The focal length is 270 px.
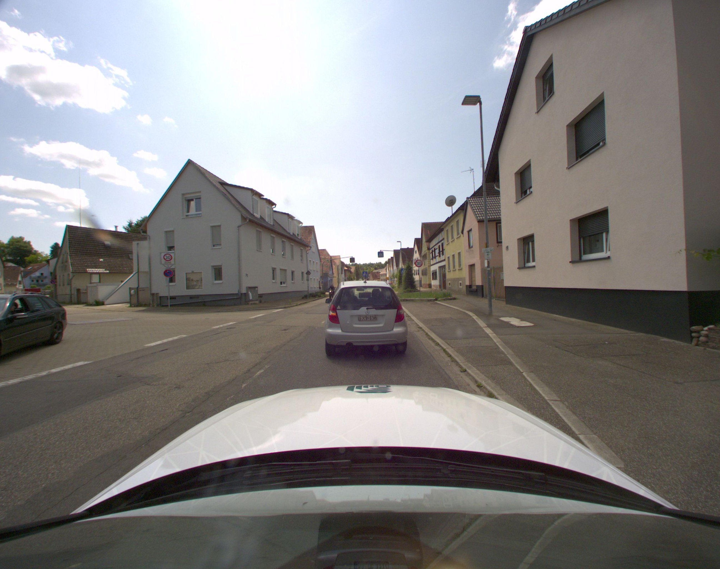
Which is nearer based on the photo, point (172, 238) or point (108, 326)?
point (108, 326)

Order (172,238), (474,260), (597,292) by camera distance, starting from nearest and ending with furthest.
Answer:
1. (597,292)
2. (474,260)
3. (172,238)

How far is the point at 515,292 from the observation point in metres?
12.0

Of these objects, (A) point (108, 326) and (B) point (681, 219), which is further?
(A) point (108, 326)

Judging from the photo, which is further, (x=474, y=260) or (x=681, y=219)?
(x=474, y=260)

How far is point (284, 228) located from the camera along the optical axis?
30.1m

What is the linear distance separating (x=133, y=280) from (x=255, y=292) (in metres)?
17.7

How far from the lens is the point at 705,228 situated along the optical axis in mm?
4960

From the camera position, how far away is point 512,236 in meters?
12.2

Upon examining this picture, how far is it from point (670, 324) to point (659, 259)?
1282 millimetres

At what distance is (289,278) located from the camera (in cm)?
2927

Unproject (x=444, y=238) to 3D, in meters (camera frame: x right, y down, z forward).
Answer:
(8.85, -4.91, 30.05)

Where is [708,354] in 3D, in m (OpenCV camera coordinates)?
(5.48, 1.13, 4.30)

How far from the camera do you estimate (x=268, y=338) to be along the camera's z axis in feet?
25.4

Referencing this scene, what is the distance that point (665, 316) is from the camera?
5.35 metres

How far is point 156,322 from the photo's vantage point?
38.9 feet

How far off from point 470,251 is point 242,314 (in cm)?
1634

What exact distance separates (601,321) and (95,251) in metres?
48.7

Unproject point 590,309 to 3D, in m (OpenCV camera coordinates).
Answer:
(6.24, 0.71, 7.44)

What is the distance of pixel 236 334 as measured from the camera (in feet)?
27.6

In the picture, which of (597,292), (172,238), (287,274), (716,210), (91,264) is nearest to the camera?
(716,210)

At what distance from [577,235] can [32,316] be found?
14.2m

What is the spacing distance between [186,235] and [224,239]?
3.49m
